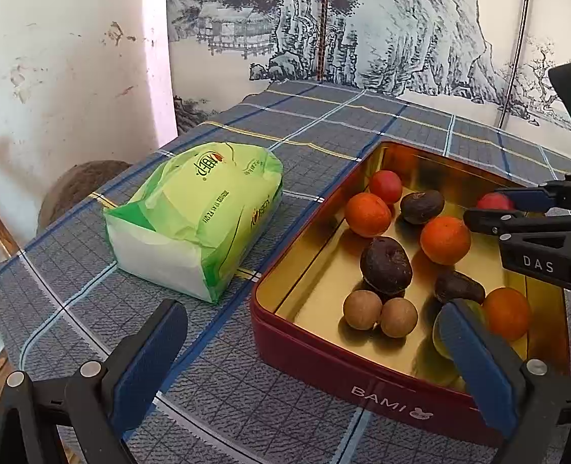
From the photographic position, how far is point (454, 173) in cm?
27.9

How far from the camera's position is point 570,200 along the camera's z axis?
0.488ft

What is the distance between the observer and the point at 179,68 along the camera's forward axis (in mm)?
844

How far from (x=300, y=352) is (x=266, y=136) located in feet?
1.107

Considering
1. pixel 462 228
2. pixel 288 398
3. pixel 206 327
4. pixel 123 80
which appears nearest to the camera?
pixel 288 398

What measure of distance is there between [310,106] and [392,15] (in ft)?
1.129

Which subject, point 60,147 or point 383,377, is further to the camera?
point 60,147

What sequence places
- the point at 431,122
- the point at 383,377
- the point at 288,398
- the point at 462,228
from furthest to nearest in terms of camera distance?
1. the point at 431,122
2. the point at 462,228
3. the point at 288,398
4. the point at 383,377

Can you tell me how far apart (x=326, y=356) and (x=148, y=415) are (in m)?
0.107

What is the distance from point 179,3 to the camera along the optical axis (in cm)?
69.8

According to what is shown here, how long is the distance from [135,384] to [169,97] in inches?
41.03

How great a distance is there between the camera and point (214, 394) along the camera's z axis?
154mm

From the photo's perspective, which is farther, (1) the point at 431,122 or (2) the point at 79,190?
(2) the point at 79,190

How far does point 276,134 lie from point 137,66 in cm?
72.5

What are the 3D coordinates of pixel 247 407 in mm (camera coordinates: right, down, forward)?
(-22, 95, 150)

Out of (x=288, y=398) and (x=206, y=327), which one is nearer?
(x=288, y=398)

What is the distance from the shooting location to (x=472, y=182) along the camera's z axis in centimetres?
27.2

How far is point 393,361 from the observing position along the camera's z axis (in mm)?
171

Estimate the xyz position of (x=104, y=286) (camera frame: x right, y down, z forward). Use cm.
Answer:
(-14.0, 4.3, 21.0)

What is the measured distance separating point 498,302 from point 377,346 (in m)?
0.085

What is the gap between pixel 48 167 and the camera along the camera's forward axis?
65.8 centimetres

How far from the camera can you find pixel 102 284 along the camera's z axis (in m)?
0.211

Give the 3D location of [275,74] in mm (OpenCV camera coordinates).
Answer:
(-33, -424, 770)
